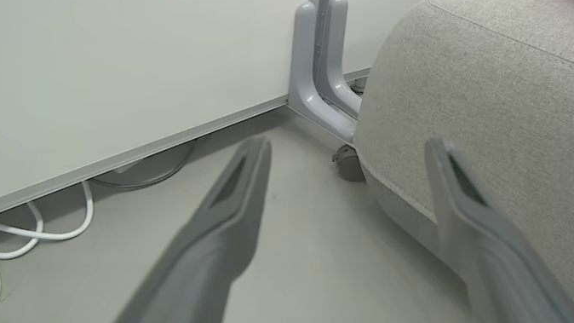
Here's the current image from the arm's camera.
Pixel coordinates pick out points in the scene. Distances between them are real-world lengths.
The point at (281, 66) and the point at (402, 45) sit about 0.286 m from each other.
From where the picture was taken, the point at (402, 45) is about 0.440 m away.
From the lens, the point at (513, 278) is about 0.059 m away.
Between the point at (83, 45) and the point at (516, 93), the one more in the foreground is the point at (516, 93).
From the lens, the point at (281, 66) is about 0.690 m away.
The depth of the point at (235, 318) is 0.503 m.
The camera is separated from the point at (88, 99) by 0.516 m.
